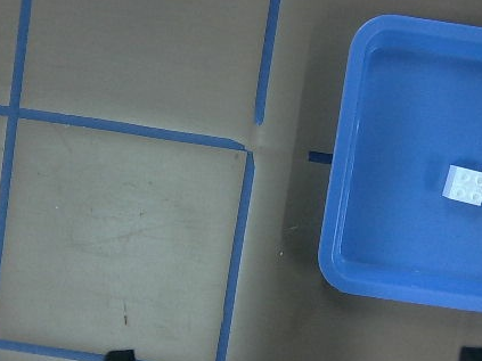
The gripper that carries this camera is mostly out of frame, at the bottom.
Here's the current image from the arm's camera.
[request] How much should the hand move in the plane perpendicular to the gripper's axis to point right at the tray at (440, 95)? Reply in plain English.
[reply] 16.5 centimeters to the right and 8.8 centimeters up to line up with the tray.
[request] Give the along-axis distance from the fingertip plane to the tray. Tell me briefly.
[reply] Close to 36.9 centimeters.
